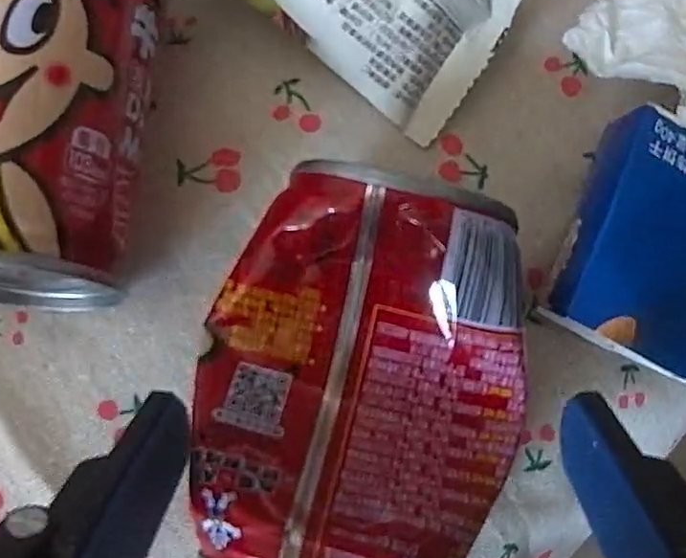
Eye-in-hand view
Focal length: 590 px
Q1. How far is the spot at (276, 4) from where the picture was taken?
A1. 0.137 meters.

Q2. From the camera's viewpoint, is the spot at (428, 399) closer in than the spot at (498, 125)? (Y/N)
A2. Y.

Q3. Report the depth value at the spot at (187, 224).
A3. 0.142 meters.

Q4. Which has the lower depth value, the spot at (501, 401) or the spot at (630, 556)?
A4. The spot at (630, 556).

Q5. how far apart the spot at (428, 399) and the spot at (498, 125)
A5. 0.084 meters.

Q6. Say the depth of the spot at (340, 530).
A6. 0.091 meters.

